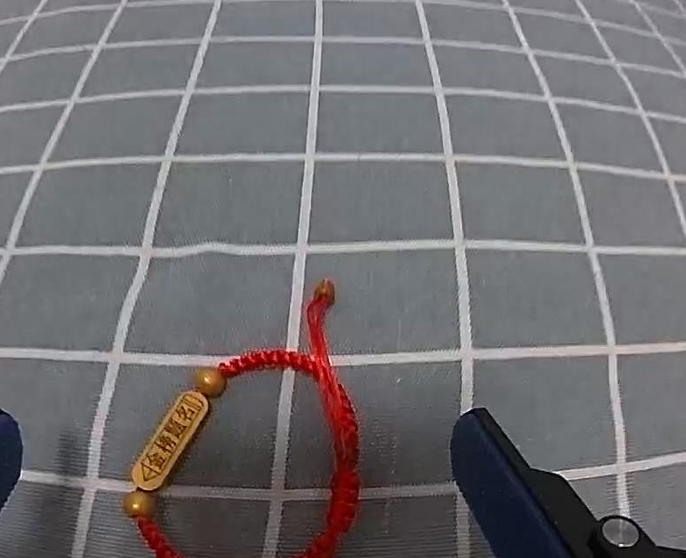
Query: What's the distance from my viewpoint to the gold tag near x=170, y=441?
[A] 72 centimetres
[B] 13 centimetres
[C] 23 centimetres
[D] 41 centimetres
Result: [B]
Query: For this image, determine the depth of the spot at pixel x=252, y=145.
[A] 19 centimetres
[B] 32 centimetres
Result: [A]
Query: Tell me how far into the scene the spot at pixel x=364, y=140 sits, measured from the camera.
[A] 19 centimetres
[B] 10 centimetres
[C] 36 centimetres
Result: [A]
